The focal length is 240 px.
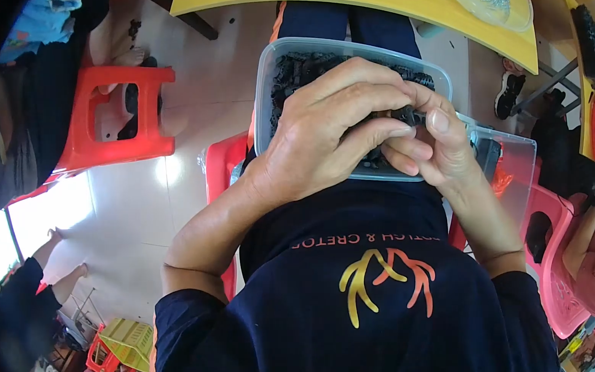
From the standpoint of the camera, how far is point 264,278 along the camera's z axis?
18.5 cm

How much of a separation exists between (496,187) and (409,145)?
0.598 meters

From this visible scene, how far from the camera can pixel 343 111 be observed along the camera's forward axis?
134 millimetres

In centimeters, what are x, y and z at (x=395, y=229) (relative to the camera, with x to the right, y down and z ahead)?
(11.6, 5.1, 25.8)

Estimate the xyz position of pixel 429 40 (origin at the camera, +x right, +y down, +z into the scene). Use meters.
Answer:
(0.478, -0.571, 0.662)

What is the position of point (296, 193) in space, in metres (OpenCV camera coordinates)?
(-0.001, 0.006, 0.186)

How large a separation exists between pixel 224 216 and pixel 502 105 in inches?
43.32

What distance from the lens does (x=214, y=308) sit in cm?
18.7

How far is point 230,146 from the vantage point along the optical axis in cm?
35.3

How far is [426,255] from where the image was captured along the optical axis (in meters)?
0.183

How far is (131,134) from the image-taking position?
72.7cm

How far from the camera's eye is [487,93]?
2.213 feet

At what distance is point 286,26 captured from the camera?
0.299 metres

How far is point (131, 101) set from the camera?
2.394ft
